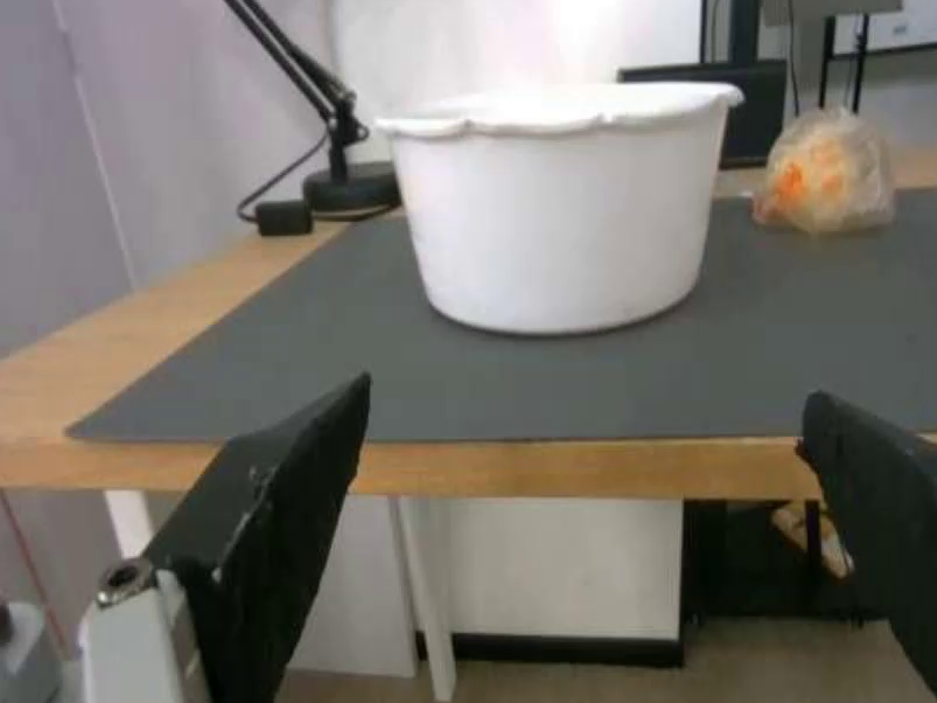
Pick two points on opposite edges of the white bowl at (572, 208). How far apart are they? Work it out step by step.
Real size ≈ 18.6 cm
Edges: (408, 218), (710, 200)
Apparent size = √((710 − 408)² + (218 − 200)²) = 303 px
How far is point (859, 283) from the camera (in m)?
0.375
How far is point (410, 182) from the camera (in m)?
0.344
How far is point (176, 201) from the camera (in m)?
0.931
